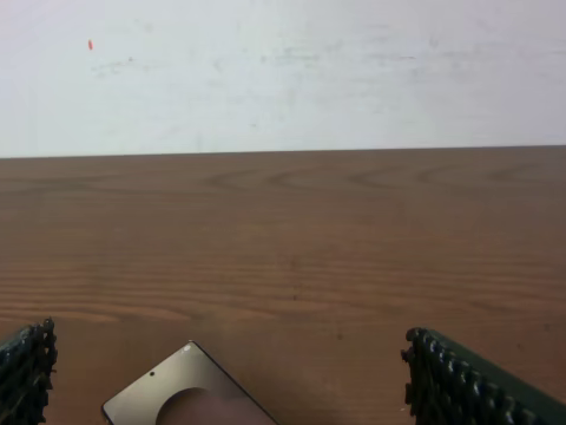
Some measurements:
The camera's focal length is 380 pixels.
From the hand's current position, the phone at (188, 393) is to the left.
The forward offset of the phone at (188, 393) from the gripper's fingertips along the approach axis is 102 millimetres.
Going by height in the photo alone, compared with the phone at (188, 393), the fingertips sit higher.
